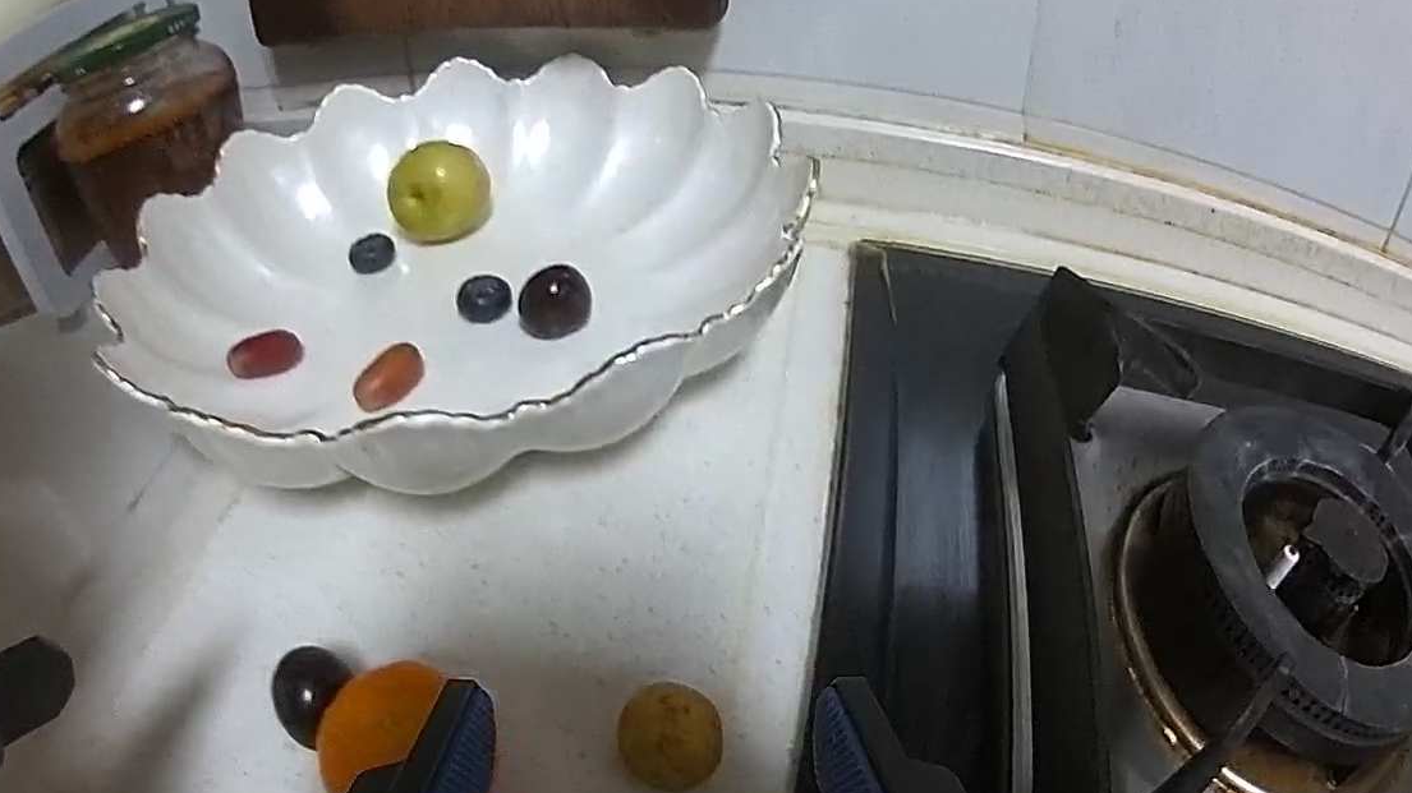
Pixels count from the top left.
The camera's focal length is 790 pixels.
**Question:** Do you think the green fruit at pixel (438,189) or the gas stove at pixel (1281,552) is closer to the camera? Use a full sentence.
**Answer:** Between the green fruit at pixel (438,189) and the gas stove at pixel (1281,552), the one more in the foreground is the gas stove.

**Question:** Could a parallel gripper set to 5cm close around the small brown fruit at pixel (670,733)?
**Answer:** yes

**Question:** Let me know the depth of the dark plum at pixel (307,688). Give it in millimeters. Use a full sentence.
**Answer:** The dark plum at pixel (307,688) lies at roughly 184mm from the camera.

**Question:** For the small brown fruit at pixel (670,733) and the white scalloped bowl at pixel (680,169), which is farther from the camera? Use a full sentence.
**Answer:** Between the small brown fruit at pixel (670,733) and the white scalloped bowl at pixel (680,169), the more distant from the lens is the white scalloped bowl.

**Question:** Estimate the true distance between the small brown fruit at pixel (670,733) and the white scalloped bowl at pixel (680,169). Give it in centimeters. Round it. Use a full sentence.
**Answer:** In the real scene, the small brown fruit at pixel (670,733) and the white scalloped bowl at pixel (680,169) are separated by 26cm, point to point.

